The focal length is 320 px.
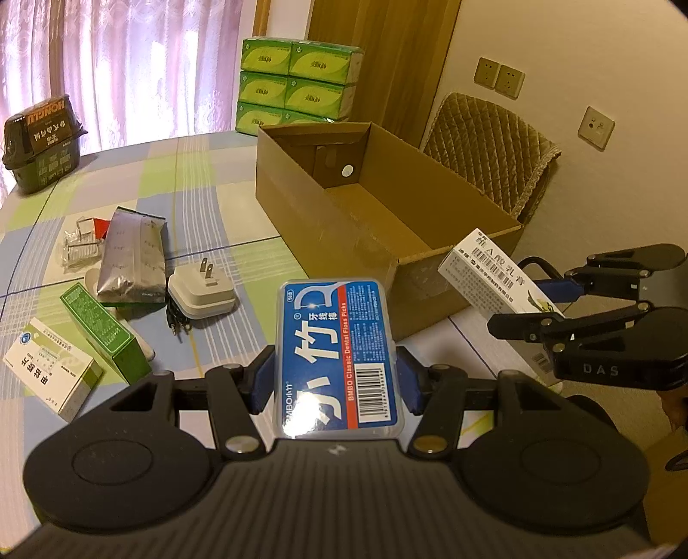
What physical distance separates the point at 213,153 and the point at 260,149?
0.833 ft

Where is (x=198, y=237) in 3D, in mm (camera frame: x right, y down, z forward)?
(-196, -53, 423)

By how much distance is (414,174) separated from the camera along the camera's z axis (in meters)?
0.477

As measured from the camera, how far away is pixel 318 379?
12.6cm

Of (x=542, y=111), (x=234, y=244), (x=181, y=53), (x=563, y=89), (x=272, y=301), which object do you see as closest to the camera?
(x=272, y=301)

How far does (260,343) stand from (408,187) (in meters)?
0.339

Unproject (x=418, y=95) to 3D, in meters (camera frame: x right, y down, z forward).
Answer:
(0.269, -0.592, 0.920)

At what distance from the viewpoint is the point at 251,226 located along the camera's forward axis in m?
0.461

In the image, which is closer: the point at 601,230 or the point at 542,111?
the point at 601,230

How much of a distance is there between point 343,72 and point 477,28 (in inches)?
22.28

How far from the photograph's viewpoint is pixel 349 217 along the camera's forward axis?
279 millimetres

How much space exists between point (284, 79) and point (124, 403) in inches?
28.11

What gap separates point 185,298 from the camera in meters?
0.300

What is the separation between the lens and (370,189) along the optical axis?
58.5 cm

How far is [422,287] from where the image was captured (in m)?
0.287

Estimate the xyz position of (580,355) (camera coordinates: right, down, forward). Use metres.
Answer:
(0.117, 0.039, 0.118)

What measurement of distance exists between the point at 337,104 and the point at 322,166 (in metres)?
0.191

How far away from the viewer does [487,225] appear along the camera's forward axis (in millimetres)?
382

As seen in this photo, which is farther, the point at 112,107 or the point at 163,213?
the point at 112,107

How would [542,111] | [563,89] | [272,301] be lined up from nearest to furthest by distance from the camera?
[272,301], [563,89], [542,111]

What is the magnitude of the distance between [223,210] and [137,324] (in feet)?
0.792

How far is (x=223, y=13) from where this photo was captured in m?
1.030

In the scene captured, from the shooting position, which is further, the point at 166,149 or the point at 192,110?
the point at 192,110
